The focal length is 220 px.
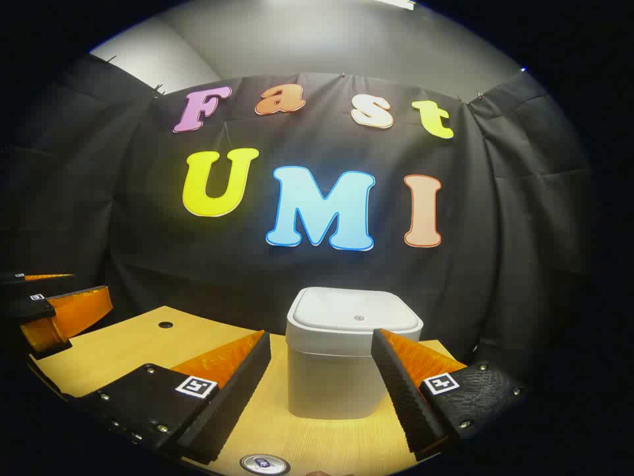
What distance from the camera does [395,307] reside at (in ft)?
1.119

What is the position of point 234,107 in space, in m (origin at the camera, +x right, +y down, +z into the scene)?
(-0.359, -0.637, 0.686)

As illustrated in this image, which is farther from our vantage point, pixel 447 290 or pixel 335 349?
pixel 447 290

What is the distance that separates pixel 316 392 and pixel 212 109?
1104 mm

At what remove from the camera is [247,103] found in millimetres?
690

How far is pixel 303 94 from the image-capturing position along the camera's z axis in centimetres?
70.4

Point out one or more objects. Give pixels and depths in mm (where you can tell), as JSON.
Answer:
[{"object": "wooden desktop", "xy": [135, 351]}, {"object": "pop can", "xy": [265, 463]}, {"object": "garbage bin", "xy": [352, 360], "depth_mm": 237}]

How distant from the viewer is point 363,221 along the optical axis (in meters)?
0.675

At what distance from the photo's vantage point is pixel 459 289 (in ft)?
2.182

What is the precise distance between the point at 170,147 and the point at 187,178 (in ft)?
0.760

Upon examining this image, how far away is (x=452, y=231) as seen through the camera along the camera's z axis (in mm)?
684

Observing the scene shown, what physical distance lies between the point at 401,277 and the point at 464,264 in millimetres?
281

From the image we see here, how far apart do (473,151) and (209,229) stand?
3.763ft

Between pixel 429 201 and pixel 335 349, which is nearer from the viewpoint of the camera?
pixel 335 349

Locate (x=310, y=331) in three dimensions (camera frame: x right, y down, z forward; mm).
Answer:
(-9, 135, 244)

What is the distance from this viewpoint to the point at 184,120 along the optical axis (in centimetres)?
66.2

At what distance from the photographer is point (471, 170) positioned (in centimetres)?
66.8

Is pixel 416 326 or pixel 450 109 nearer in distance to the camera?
pixel 416 326
